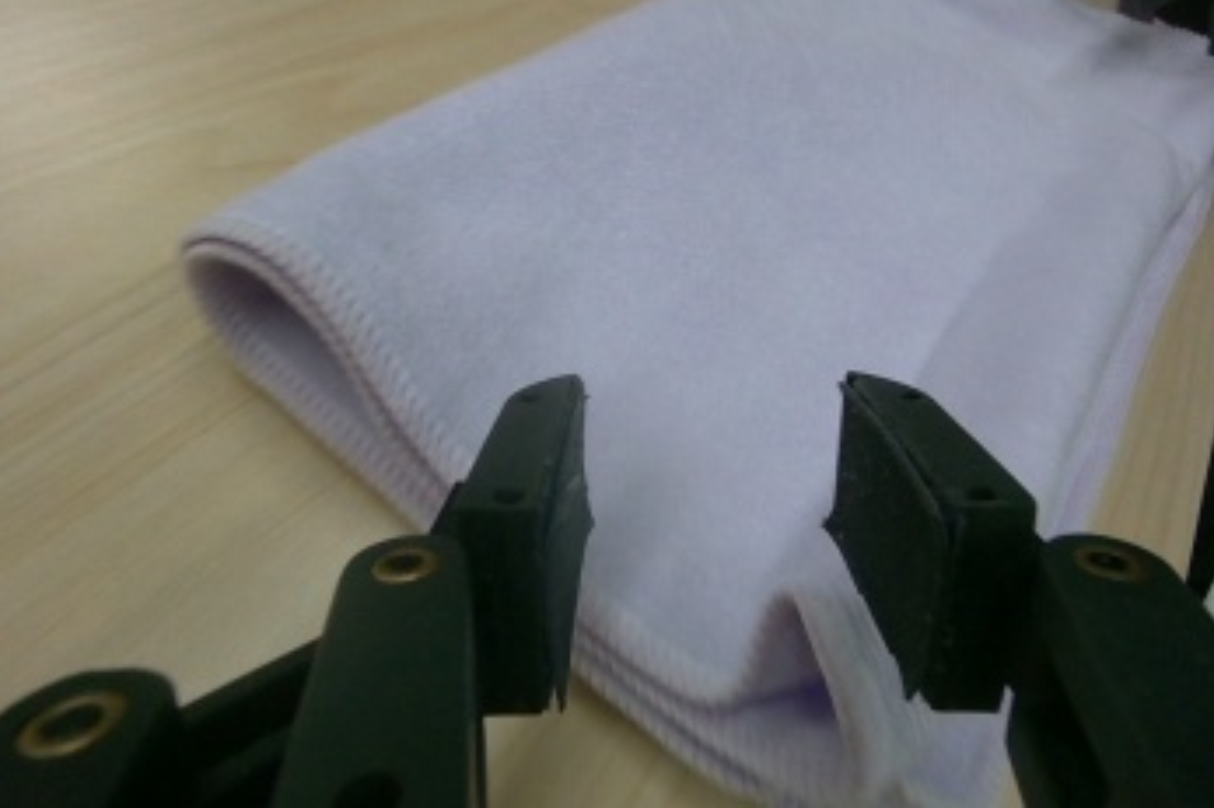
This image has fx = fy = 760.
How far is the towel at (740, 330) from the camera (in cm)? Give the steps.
Physical size ≈ 21.1 cm
Edges: (297, 169), (1105, 463)
Size in pixels = √((1105 - 297)² + (463 - 169)²) = 860 px
Depth = focal length · physical size / size in pixels = 760 · 21.1 / 860 = 18.6 cm
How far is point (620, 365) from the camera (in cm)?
16.7
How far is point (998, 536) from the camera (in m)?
0.071
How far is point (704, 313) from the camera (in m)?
0.182
